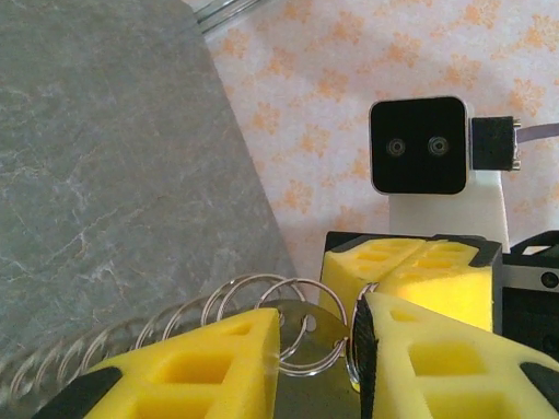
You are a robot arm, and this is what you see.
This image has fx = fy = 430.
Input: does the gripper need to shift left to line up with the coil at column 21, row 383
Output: Yes
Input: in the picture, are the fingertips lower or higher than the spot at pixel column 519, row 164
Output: Lower
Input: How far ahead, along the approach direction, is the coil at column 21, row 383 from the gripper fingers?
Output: 9.1 centimetres
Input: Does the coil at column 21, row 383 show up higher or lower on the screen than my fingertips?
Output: Lower
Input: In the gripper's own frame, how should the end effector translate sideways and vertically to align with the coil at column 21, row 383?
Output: Left 17.0 centimetres and down 15.0 centimetres
